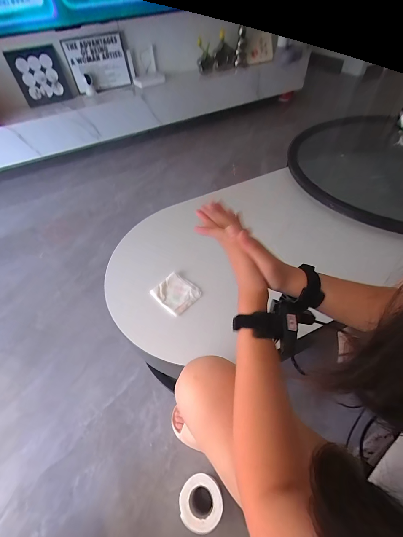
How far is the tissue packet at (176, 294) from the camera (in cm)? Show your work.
Endpoints: (161, 306), (189, 280)
True size: about 9.7 cm
Size in pixels = sqrt((189 - 161)^2 + (306 - 280)^2) = 38 px
Focal length: about 250 px
Depth = focal length * true size / size in pixels = 250 * 9.7 / 38 = 63.8 cm
